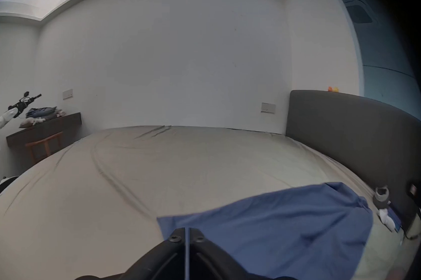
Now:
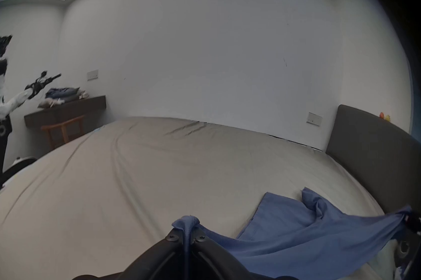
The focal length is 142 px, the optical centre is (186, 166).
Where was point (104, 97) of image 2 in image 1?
[79, 113]
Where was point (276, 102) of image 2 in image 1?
[230, 99]
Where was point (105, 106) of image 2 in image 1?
[81, 122]
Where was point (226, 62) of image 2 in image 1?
[182, 71]
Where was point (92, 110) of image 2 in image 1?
[70, 126]
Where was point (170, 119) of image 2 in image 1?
[139, 127]
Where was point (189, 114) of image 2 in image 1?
[155, 120]
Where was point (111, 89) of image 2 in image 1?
[85, 105]
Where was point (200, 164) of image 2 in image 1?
[163, 153]
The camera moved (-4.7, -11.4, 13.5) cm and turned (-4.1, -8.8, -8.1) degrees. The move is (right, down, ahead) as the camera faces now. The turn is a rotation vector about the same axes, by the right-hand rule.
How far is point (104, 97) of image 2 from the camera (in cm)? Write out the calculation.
Match in image 1: (79, 113)
Lens distortion: too large to triangulate
Estimated depth ≈ 118.5 cm
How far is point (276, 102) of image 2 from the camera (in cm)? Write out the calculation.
Match in image 1: (230, 99)
Lens distortion: too large to triangulate
Estimated depth ≈ 92.3 cm
